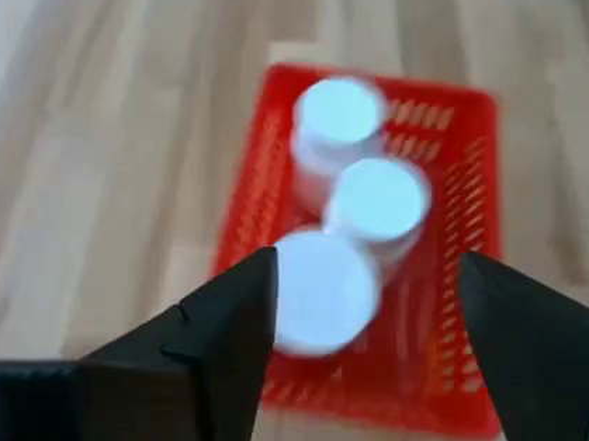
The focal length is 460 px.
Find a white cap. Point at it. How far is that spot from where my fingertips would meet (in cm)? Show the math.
Where the fingertips would meet: pixel (375, 274), depth ≈ 11.0 cm
White cap: pixel (328, 290), depth ≈ 16.2 cm
Ahead = object depth - fingertip depth = 16.2 - 11.0 = 5.2 cm
Right of the fingertips ≈ -1.2 cm
Down from the fingertips ≈ 1.5 cm
Distance = √(ahead² + right² + down²) = √(5.2² + (-1.2)² + 1.5²) = 5.5 cm
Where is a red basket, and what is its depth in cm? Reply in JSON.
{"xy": [404, 382], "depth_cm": 21.2}
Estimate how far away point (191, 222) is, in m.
0.245
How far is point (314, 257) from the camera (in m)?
0.167
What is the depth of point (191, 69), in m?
0.292
